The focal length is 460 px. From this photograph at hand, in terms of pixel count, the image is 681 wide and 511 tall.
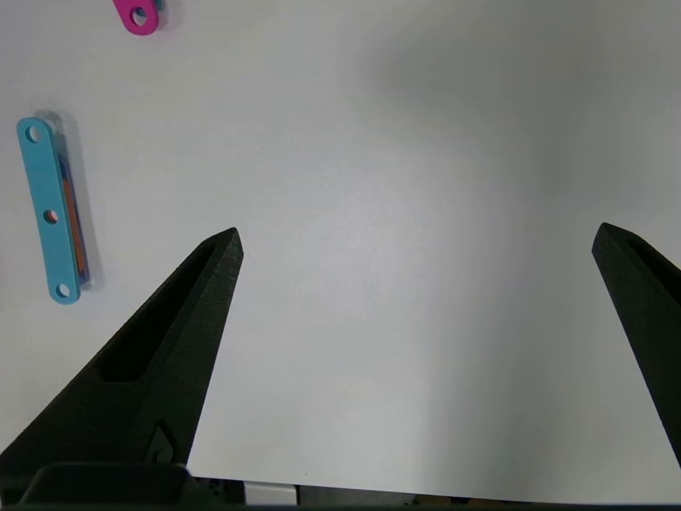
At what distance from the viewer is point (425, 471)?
335 millimetres

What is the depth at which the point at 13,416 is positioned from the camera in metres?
0.378

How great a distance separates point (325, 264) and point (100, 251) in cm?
15.1

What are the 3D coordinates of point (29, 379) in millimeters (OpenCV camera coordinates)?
(-231, 93, 364)

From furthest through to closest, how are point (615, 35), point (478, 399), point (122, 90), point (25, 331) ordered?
point (25, 331)
point (478, 399)
point (122, 90)
point (615, 35)

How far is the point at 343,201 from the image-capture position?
0.283 meters

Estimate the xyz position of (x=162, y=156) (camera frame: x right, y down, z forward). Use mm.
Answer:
(-108, -60, 293)

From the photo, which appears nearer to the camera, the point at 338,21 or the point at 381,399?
the point at 338,21

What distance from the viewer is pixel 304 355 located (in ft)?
1.047

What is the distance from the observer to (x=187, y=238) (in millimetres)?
307

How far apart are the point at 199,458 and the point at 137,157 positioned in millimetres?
228

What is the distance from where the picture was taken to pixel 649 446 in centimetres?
30.1

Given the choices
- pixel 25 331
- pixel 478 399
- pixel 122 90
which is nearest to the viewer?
pixel 122 90

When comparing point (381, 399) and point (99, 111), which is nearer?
point (99, 111)

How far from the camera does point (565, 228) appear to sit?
0.870 ft

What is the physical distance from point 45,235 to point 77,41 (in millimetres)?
120

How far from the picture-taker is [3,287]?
1.120 ft

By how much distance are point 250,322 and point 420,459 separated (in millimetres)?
159

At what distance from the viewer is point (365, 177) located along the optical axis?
0.276m

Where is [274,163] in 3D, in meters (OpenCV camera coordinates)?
(-0.039, -0.055, 0.283)

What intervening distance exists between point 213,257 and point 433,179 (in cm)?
18.3

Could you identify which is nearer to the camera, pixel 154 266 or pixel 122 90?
pixel 122 90

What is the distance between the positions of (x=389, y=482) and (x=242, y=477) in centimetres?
11.4
